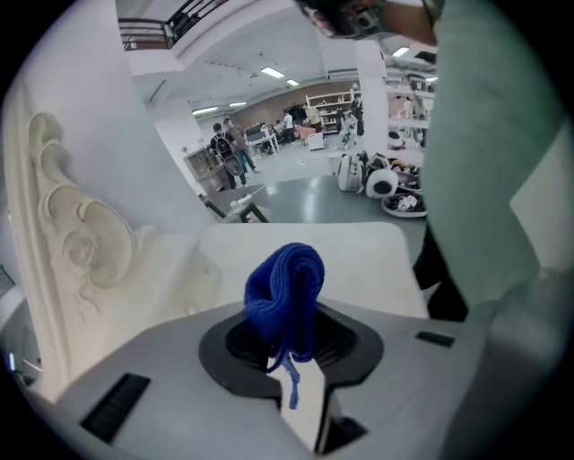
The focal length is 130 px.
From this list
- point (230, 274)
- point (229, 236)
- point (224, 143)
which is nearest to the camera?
point (230, 274)

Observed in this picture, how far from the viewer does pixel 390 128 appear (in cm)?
129.6

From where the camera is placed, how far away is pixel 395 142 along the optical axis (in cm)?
137.0

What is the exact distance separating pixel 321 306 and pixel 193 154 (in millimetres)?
4044

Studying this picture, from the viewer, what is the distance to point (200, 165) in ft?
9.631

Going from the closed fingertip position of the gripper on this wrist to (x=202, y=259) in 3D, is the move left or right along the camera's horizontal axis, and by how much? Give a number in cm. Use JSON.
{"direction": "left", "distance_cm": 14.5}

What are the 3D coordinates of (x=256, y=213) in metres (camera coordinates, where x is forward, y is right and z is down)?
(0.764, -0.173, -0.097)

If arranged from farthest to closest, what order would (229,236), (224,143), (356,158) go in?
(224,143) > (356,158) > (229,236)

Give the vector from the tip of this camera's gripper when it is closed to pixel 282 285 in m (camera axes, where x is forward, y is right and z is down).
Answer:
(-0.031, -0.010, -0.020)

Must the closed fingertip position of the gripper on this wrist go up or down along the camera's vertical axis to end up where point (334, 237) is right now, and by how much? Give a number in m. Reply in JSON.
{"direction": "up", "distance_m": 0.041}

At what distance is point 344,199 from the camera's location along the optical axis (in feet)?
5.120

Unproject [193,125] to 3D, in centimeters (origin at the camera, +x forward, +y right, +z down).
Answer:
(266.7, -252.7, -283.4)

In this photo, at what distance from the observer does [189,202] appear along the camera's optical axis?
32.7 cm

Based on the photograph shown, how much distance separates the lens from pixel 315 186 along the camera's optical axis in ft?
6.514

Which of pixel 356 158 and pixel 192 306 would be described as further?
pixel 356 158

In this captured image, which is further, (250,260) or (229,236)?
(229,236)

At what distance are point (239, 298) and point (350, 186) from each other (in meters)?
1.642

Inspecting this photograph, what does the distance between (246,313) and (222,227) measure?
29.5 centimetres

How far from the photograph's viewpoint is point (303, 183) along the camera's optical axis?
2146 millimetres

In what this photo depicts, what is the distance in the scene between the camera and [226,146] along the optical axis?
2.813 meters

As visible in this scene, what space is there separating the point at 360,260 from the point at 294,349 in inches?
5.74

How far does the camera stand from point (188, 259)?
0.167 m

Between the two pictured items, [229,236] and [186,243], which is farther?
[229,236]

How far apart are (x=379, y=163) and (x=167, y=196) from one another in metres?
1.727

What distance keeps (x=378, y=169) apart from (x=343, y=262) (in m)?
1.486

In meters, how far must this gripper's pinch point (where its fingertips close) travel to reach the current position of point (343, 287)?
0.084

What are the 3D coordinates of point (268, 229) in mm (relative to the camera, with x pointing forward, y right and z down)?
(278, -38, -2)
